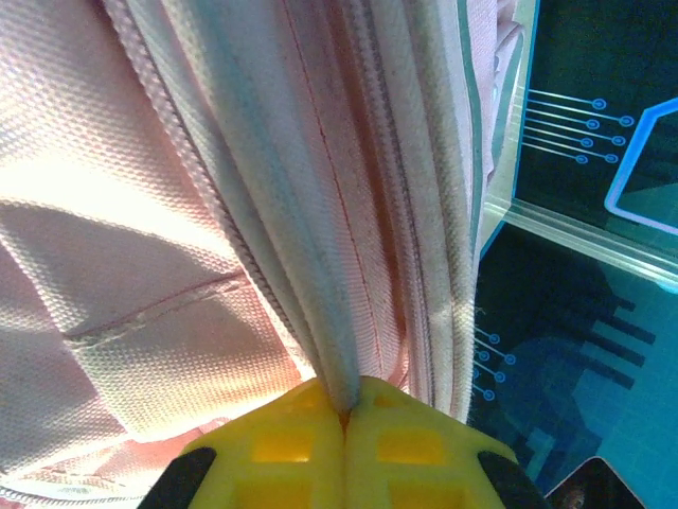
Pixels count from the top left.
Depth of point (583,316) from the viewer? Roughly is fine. By my estimate, point (583,316) is 0.71 metres from the camera.
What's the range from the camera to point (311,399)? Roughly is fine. Point (311,399) lies at roughly 0.08 metres from the camera.
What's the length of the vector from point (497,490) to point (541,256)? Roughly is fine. Point (497,490) and point (541,256) sit about 0.82 metres from each other.
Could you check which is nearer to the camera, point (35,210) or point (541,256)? Of point (35,210) and point (541,256), the one in front from the camera's view is point (35,210).
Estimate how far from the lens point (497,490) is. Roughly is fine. In camera coordinates, point (497,490) has a depth of 0.05 metres.
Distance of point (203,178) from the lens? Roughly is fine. Relative to the camera, point (203,178) sits at a depth of 0.07 metres.
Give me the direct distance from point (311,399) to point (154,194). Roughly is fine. A string stretched from point (311,399) to point (154,194) would measure 0.05 metres.
